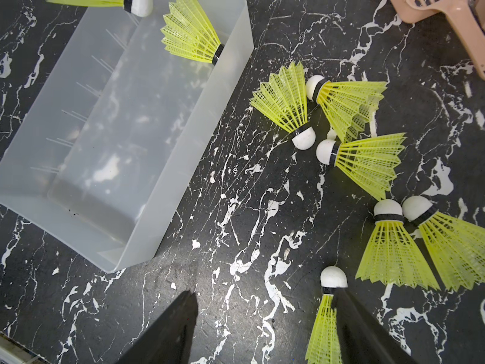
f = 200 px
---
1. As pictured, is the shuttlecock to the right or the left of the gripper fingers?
right
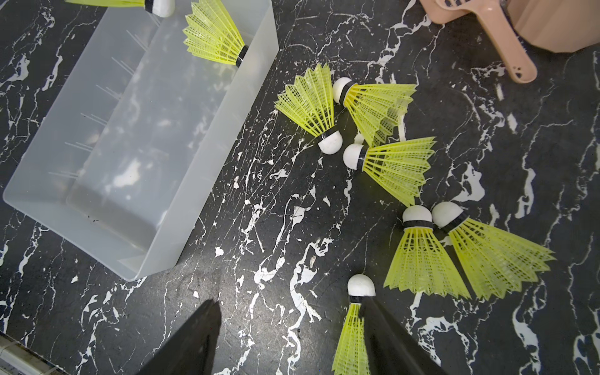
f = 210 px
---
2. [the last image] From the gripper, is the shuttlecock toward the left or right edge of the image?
right
